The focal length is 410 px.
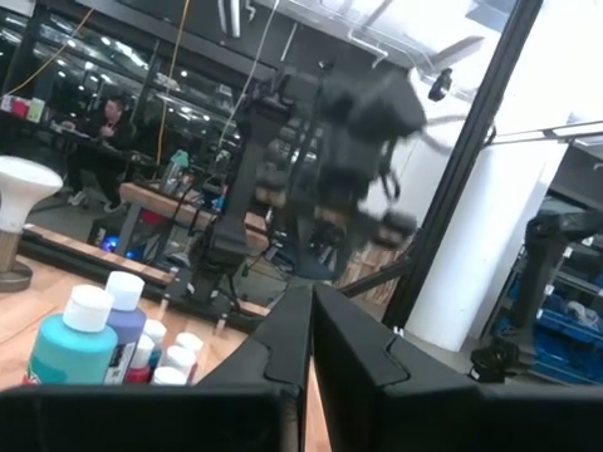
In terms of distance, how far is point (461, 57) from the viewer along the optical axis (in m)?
3.805

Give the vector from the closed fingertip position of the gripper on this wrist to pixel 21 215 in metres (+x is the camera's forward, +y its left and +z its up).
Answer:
(0.444, 0.402, 0.035)

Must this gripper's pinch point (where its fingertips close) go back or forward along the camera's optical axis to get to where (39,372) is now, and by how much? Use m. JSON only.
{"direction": "forward", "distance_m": 0.136}

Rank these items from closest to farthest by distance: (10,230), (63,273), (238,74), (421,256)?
(10,230) → (63,273) → (421,256) → (238,74)

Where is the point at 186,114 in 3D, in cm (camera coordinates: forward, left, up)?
(371.1, 106.5, 102.8)

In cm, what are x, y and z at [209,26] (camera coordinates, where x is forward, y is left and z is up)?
(372.8, 85.9, 184.8)

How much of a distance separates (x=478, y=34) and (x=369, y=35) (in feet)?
3.113

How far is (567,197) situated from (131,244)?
4.243 m

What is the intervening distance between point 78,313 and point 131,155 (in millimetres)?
3713

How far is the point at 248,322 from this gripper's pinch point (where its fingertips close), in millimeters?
666

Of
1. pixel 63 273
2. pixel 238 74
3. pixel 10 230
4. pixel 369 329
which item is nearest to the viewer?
pixel 369 329

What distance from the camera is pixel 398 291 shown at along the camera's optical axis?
0.781 metres

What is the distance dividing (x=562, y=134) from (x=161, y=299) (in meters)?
3.508

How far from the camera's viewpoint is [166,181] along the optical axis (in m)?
2.176

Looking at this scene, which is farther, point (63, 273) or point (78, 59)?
point (78, 59)

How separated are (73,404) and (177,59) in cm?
411.7

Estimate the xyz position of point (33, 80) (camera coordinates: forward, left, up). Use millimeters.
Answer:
(3471, 2389, 1294)

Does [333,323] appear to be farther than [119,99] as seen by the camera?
No

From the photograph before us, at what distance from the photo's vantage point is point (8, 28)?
343.5cm

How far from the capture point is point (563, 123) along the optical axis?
3.310m

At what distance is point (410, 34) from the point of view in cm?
385.0

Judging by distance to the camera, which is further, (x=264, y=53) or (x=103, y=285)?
(x=264, y=53)

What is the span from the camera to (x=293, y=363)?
0.063 m

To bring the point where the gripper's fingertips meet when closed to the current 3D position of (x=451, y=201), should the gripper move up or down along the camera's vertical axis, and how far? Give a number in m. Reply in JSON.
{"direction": "up", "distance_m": 0.065}

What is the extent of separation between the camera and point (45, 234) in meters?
0.771

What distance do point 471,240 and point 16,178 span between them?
143.71 inches

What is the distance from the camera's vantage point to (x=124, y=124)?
360.0 centimetres
